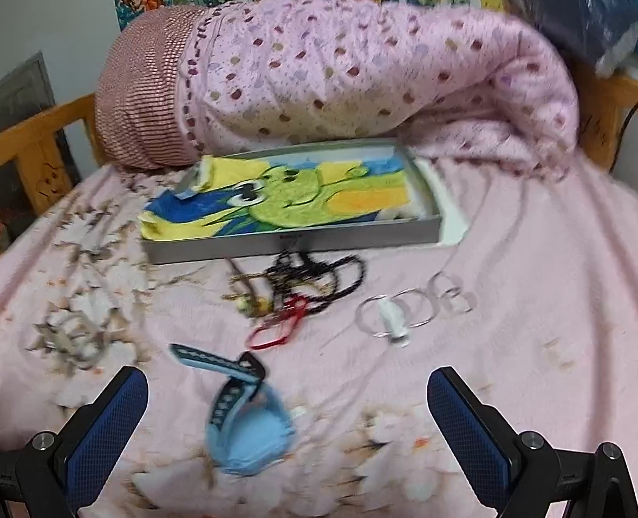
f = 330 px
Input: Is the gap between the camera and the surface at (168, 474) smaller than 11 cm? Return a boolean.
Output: false
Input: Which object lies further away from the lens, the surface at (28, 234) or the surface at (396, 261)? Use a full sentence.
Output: Between the surface at (28, 234) and the surface at (396, 261), the greater distance from the camera belongs to the surface at (28, 234).
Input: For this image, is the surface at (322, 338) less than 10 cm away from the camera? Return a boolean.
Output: false
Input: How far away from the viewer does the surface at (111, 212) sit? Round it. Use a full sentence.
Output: The distance from the camera to the surface at (111, 212) is 47 cm.
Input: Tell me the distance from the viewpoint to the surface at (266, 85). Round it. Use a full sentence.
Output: In camera coordinates, the surface at (266, 85) has a depth of 47 cm.
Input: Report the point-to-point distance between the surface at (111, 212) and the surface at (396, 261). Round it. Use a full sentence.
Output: The Euclidean distance from the surface at (111, 212) to the surface at (396, 261) measures 45 cm.
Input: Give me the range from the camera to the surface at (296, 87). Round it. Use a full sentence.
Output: Relative to the camera, the surface at (296, 87) sits at a depth of 46 cm.
